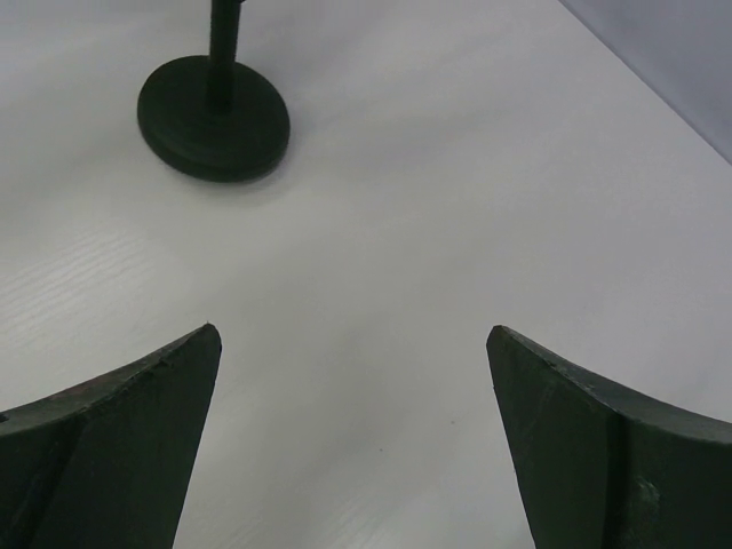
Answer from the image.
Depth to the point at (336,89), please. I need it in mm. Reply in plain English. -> The distance between the lens and the point at (336,89) is 395 millimeters.
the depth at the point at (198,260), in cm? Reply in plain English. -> Measured from the camera, the point at (198,260) is 31.8 centimeters away.
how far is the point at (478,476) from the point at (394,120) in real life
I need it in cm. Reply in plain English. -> Measured in 3D, the distance from the point at (394,120) to the point at (478,476) is 29.2 centimeters.
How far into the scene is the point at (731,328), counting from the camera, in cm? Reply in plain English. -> The point at (731,328) lies at roughly 37.6 centimeters from the camera.
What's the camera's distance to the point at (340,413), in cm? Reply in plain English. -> The point at (340,413) sits 29.7 centimeters from the camera.
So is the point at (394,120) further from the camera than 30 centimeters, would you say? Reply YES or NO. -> YES
